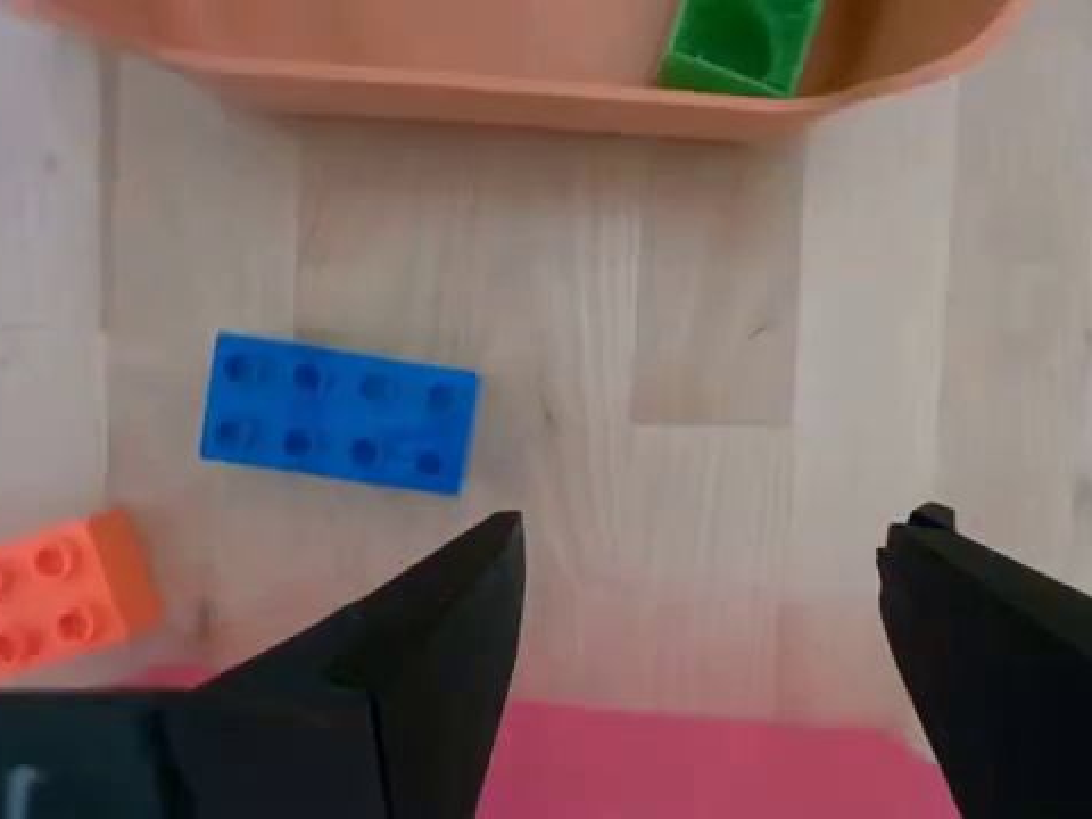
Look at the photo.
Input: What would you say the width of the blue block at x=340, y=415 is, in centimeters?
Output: 3.1 centimeters.
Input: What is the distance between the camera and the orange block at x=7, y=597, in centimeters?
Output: 17.2 centimeters.
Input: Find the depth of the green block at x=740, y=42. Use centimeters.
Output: 18.2 centimeters.
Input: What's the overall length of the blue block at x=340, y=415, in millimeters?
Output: 64 millimeters.
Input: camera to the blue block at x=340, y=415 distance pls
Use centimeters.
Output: 17.9 centimeters.
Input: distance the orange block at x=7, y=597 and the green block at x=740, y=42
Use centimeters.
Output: 22.1 centimeters.
